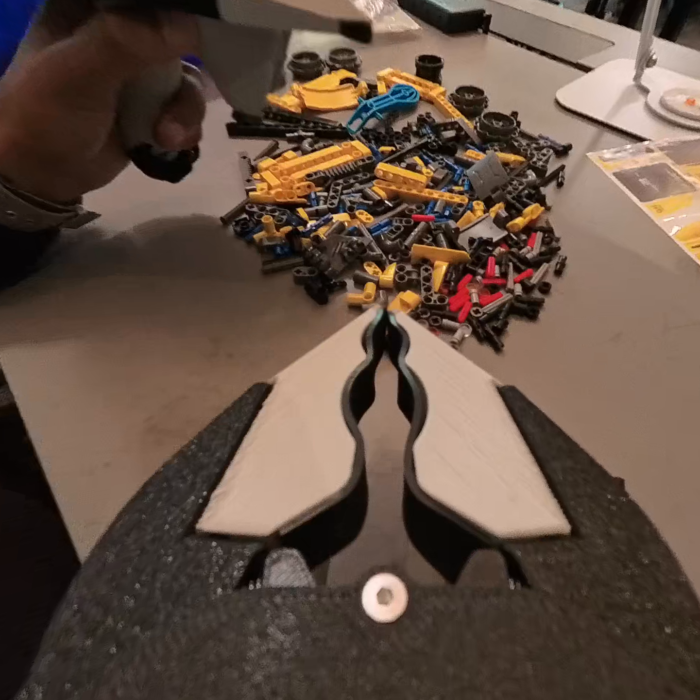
Taking depth into account, what's the distance between the spot at (426, 554) and the spot at (204, 269)?
A) 9.0 inches B) 19.2 inches
A
Work out whether the spot at (31, 150) or the spot at (470, 85) is the more distant one.
A) the spot at (470, 85) B) the spot at (31, 150)
A
Which is closer to the camera if you compare the spot at (59, 186) and the spot at (176, 44)?
A) the spot at (176, 44) B) the spot at (59, 186)
A
Give me the range from the camera to the spot at (258, 262).
A) 5.0 inches B) 10.2 inches
B
Where along the depth axis is the spot at (426, 554), counting from the camera?
A) 3.1 inches B) 5.9 inches
A
Range to the spot at (204, 269)?
A) 5.7 inches B) 10.2 inches
B
